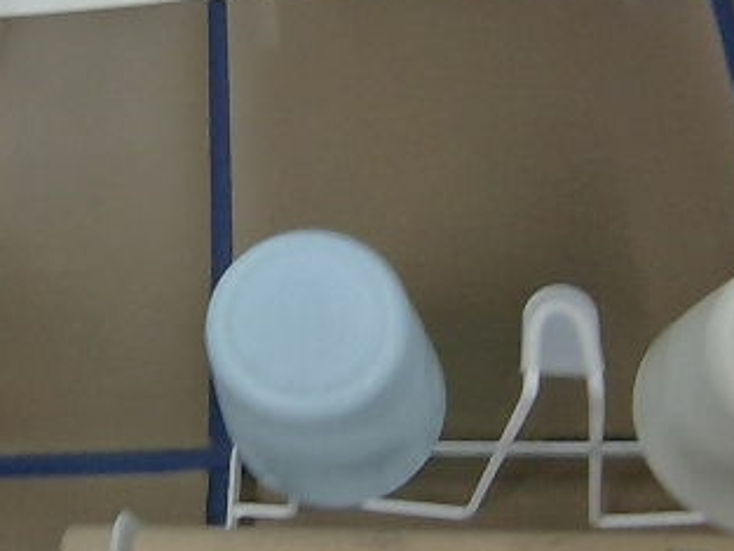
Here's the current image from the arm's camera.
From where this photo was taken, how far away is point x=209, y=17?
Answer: 53.3 cm, roughly.
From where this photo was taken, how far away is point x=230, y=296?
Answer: 30.8 cm, roughly.
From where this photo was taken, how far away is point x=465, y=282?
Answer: 47.5 cm, roughly.
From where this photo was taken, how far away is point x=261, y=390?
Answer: 30.0 cm, roughly.
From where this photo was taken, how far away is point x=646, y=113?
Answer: 49.8 cm, roughly.
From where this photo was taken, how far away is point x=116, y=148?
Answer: 51.1 cm, roughly.
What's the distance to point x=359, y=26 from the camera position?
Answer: 52.6 cm, roughly.
